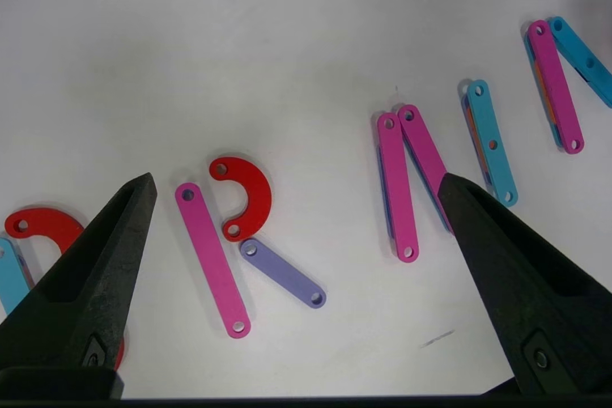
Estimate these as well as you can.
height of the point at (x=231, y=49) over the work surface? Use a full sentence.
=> Relative to the work surface, the height of the point at (x=231, y=49) is 0 mm.
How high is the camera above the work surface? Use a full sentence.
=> The camera is 299 mm above the work surface.
